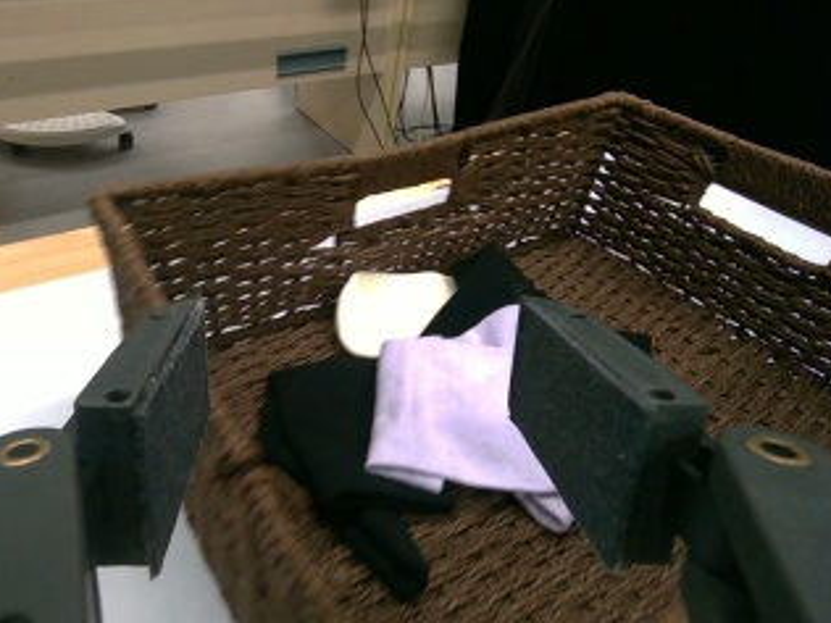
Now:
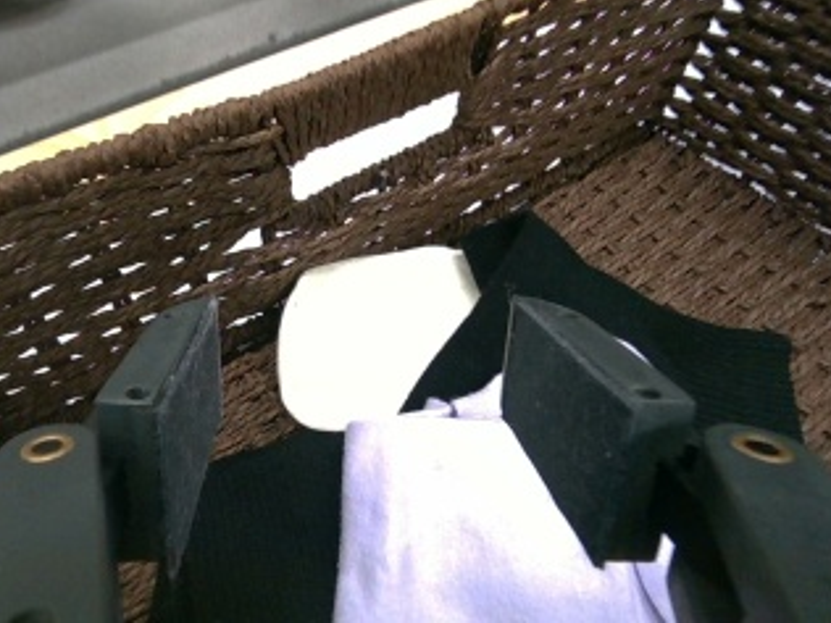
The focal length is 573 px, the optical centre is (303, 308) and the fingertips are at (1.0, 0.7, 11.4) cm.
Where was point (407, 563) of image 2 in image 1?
[417, 407]
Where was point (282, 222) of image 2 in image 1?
[347, 235]
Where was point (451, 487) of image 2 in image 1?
[443, 372]
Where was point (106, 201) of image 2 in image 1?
[266, 197]
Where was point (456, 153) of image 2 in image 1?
[447, 216]
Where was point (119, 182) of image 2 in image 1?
[276, 188]
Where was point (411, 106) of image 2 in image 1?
[423, 180]
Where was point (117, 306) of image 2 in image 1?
[252, 265]
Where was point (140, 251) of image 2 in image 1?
[272, 232]
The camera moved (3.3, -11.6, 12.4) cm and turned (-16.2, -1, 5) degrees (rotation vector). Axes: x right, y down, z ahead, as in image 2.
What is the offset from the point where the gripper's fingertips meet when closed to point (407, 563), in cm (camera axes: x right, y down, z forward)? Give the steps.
Same point in image 1: (417, 407)
Lens distortion: small
With the camera's turn undone = (417, 407) rotated by (16.2, 1, -5) degrees = (428, 233)
Shift in y = 233 − 563 = -330 px
Pixels from centre = 233 − 308 = -75 px
Depth = (focal length × move down − pixels from centre × move ahead) ÷ shift = (573 × (-11.6) − (-75) × 12.4) ÷ (-330) = (-6646.8 − (-930)) ÷ (-330) = -5716.8 ÷ (-330) = 17.3 cm
Right of the camera = (x − centre x) × depth ÷ focal length = (407 − 303) × 17.3 ÷ 573 = 3.1 cm
Down from the camera = (y − centre y) × depth ÷ focal length = (563 − 308) × 17.3 ÷ 573 = 7.7 cm
From the fingertips = (right, down, depth) − fingertips = (3.1, 7.7, 17.3) − (1.0, 0.7, 11.4) = (2.1, 7.0, 5.9) cm
If I closed now, would that point be between the fingertips? no
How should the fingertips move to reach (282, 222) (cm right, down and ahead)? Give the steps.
Same point in image 1: (347, 235)
Lens distortion: small
With the camera's turn undone = (347, 235) rotated by (16.2, 1, -5) degrees = (347, 55)
Shift in y = 55 − 222 = -167 px
Pixels from centre = 55 − 308 = -253 px
Depth = (focal length × move down − pixels from centre × move ahead) ÷ shift = (573 × (-11.6) − (-253) × 12.4) ÷ (-167) = (-6646.8 − (-3137.2)) ÷ (-167) = -3509.6 ÷ (-167) = 21.0 cm
Right of the camera = (x − centre x) × depth ÷ focal length = (282 − 303) × 21.0 ÷ 573 = -0.8 cm
Down from the camera = (y − centre y) × depth ÷ focal length = (222 − 308) × 21.0 ÷ 573 = -3.2 cm
From the fingertips = (right, down, depth) − fingertips = (-0.8, -3.2, 21.0) − (1.0, 0.7, 11.4) = (-1.8, -3.9, 9.6) cm
If I closed now, would that point be between the fingertips? no
